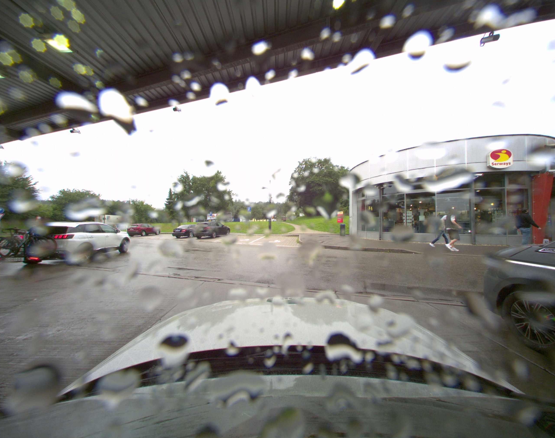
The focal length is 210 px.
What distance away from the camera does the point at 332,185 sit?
162 feet

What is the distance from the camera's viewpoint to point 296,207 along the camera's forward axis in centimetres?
5589

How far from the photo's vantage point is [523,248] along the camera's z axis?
2.50m

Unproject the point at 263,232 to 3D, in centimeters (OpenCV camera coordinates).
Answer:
(-165, 157, 2464)

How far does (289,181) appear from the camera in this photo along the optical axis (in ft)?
158

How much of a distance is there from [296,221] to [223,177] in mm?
24806

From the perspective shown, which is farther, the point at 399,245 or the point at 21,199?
the point at 21,199

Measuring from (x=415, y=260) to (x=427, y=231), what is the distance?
19.7ft

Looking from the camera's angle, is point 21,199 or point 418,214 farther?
point 21,199

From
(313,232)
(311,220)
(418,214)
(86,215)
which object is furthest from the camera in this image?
(86,215)

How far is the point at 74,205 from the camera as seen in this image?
5560cm

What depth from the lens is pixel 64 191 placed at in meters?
56.1

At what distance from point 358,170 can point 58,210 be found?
71.0 meters

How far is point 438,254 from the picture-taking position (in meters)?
8.64

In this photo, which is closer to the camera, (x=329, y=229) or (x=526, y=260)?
(x=526, y=260)

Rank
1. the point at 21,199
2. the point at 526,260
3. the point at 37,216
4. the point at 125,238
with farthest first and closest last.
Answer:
the point at 37,216
the point at 21,199
the point at 125,238
the point at 526,260

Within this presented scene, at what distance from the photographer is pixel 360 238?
14406 mm

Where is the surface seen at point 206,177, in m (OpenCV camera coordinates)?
(-17.81, -10.29, 53.32)

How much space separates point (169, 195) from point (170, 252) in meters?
42.6

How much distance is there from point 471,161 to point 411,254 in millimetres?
6311

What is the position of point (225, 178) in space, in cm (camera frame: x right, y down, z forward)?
(-1386, -1070, 5630)

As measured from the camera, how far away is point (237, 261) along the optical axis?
318 inches

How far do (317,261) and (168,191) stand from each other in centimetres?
4893
